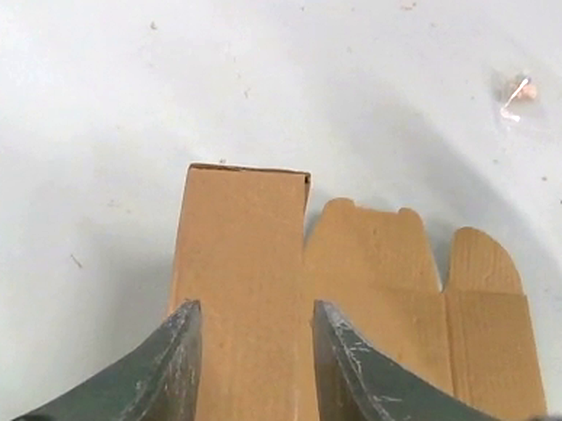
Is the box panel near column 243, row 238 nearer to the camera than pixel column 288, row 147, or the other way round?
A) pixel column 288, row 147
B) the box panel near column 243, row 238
B)
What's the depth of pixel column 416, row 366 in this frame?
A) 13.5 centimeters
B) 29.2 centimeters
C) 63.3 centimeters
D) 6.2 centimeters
B)
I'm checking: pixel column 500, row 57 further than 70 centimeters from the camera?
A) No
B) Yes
A)
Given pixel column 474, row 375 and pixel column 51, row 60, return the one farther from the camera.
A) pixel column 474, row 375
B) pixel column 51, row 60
B)
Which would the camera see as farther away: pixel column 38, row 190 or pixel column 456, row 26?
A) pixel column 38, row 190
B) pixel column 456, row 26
B)
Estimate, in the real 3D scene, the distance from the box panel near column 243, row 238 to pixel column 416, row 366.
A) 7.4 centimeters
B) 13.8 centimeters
B)
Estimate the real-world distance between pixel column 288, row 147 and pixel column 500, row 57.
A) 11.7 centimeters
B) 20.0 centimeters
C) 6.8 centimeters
B)
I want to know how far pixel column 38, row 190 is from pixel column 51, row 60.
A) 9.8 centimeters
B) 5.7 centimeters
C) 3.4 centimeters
A)
